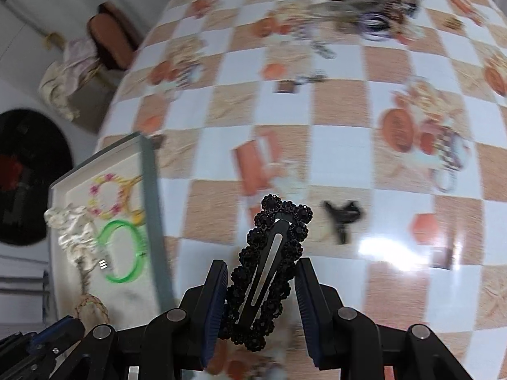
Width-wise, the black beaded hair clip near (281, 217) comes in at 25 mm.
